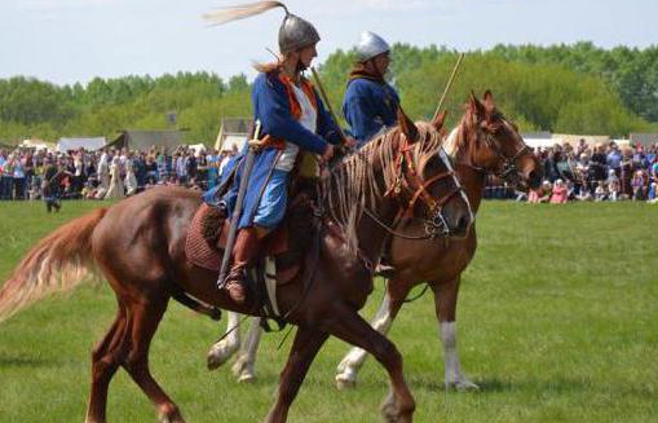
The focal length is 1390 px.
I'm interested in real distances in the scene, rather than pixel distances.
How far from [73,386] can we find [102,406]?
2.61 meters

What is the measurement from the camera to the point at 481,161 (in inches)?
508

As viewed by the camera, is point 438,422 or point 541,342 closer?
point 438,422

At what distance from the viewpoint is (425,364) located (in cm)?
1396

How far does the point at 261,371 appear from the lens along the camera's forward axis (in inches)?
540

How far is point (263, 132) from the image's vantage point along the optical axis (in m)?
9.93

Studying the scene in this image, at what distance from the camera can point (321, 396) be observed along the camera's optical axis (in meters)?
12.2

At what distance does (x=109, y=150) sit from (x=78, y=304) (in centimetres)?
4224

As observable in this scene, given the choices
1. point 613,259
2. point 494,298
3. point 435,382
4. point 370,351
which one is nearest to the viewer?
point 370,351

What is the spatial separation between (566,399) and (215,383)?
327 centimetres

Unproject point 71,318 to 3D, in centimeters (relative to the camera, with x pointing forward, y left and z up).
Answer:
(1789, 332, -139)

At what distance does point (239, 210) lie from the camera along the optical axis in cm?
984

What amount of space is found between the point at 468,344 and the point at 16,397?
522 cm

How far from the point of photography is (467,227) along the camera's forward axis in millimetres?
9944

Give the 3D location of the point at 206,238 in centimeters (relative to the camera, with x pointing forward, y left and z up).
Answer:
(1003, 89, -20)

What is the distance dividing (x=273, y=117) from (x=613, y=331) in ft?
24.9

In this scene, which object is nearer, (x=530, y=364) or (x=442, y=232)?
(x=442, y=232)

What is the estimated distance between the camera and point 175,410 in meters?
9.99

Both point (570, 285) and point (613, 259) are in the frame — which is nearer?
point (570, 285)

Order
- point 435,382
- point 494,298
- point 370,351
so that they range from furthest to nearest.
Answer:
point 494,298 → point 435,382 → point 370,351

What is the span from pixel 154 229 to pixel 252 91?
1.26 m

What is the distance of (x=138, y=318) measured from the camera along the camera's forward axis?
10.2 m

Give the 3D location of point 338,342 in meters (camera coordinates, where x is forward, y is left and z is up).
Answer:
(15.76, -0.10, -1.48)
